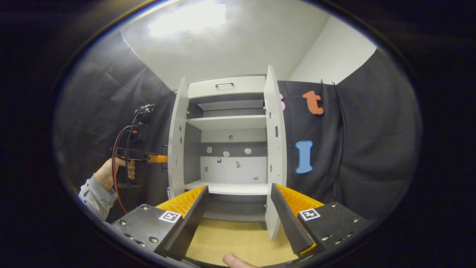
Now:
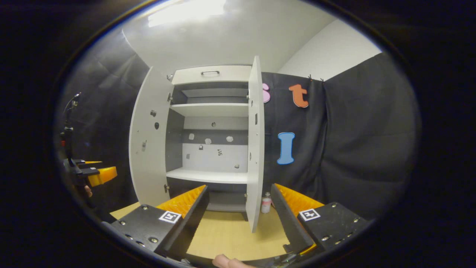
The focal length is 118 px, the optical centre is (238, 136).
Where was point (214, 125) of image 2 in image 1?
[231, 138]
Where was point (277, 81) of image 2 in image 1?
[290, 89]
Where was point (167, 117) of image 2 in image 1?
[184, 131]
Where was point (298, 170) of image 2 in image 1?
[316, 178]
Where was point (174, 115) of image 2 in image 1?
[191, 130]
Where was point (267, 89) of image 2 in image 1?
[281, 98]
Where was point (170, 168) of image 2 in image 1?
[188, 181]
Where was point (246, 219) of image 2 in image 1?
[265, 228]
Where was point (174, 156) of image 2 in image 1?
[192, 169]
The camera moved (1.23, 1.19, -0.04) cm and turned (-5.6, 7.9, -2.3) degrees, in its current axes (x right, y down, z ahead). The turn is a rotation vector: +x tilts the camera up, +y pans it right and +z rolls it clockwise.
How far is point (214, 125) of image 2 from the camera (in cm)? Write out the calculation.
Match in image 1: (231, 138)
Lens distortion: small
Corrected for the turn = (231, 138) rotated by (5.6, -7.9, 2.3) degrees = (215, 126)
Parallax in x = 215 − 214 = 1 px, too small to triangulate
Depth by eye ≈ 85.7 cm
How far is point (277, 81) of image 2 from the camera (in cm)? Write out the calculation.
Match in image 1: (290, 89)
Lens distortion: too large to triangulate
Depth by eye ≈ 100.5 cm
